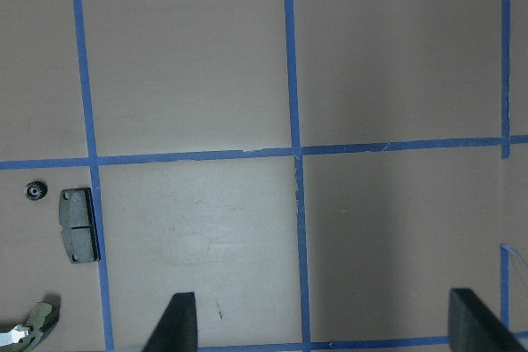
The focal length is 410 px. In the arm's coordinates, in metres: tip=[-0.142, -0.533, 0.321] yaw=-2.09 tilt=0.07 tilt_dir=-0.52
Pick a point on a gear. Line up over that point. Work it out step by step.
Gear: pixel (37, 189)
Where the gripper would land: (300, 187)
Error right in the image: about -0.310 m
Error up in the image: about 0.002 m
Image right, in the arm's axes = (cos(yaw), sin(yaw)) = (cos(-2.09), sin(-2.09)) = (-0.496, -0.868)
Image up, in the arm's axes = (-sin(yaw), cos(yaw)) = (0.868, -0.496)
Move = error right * image right + error up * image up = -0.310 * (-0.496, -0.868) + 0.002 * (0.868, -0.496) = (0.155, 0.268) m
Goal = tip + move = (-0.142, -0.533) + (0.155, 0.268) = (0.013, -0.265) m
Length of the move = sqrt(0.155^2 + 0.268^2) = 0.310 m
Lined up before the move (within 0.02 m)? 0.310 >= 0.02, so no
